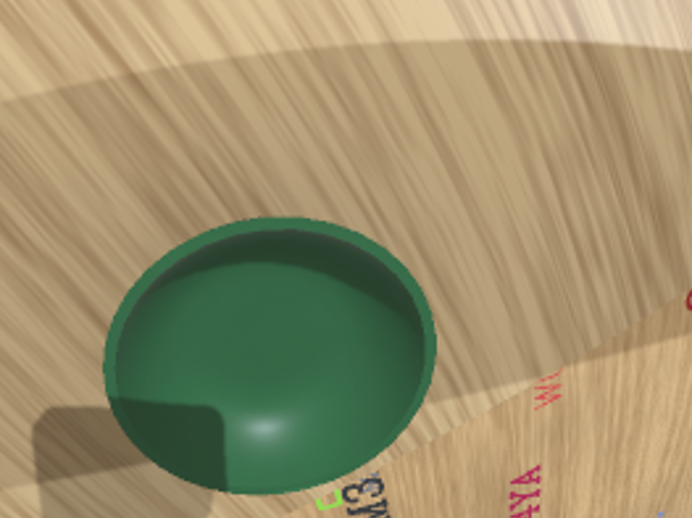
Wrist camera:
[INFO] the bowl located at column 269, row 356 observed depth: 18.0 cm
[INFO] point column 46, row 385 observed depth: 17.3 cm
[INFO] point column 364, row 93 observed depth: 15.8 cm
